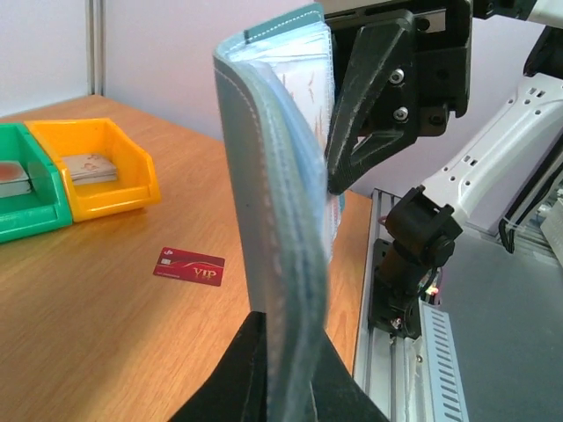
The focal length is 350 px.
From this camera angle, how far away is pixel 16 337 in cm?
32.0

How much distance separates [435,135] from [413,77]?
0.132 feet

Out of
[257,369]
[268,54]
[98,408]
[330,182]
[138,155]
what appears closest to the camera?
[257,369]

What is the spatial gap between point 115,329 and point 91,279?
0.252ft

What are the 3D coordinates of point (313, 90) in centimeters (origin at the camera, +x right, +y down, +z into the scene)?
(1.3, -4.4, 12.9)

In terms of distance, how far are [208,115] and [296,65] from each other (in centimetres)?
72.1

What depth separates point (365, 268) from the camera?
1.789 feet

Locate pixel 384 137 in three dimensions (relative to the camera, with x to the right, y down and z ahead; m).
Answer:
(0.056, -0.037, 0.180)

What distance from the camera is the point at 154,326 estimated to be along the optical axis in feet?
1.198

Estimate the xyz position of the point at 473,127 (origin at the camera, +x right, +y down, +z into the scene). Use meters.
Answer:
(0.381, -0.159, 0.668)

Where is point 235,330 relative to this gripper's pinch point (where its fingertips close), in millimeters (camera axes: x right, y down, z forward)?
(-50, 104, 293)

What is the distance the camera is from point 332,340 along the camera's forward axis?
1.355 feet

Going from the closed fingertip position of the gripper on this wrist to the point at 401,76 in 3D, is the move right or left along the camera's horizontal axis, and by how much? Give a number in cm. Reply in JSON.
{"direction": "right", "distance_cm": 5.7}

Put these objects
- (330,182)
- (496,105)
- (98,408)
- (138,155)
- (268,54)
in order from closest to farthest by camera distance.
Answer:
(268,54) < (330,182) < (98,408) < (138,155) < (496,105)

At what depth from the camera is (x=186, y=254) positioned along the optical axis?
46.7 centimetres

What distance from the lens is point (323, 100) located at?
5.39 inches

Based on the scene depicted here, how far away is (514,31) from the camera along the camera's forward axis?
1.898ft

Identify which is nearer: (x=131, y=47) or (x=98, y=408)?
(x=98, y=408)

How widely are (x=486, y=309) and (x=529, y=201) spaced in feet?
0.976

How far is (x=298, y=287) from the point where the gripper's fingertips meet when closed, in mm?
35

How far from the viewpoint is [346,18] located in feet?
0.578

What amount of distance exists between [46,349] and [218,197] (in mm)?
339

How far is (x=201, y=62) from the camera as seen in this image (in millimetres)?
750

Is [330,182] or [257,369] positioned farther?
[330,182]

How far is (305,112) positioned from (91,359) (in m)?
0.323

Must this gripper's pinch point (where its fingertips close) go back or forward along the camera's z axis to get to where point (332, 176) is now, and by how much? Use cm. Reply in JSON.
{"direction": "forward", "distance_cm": 4.7}
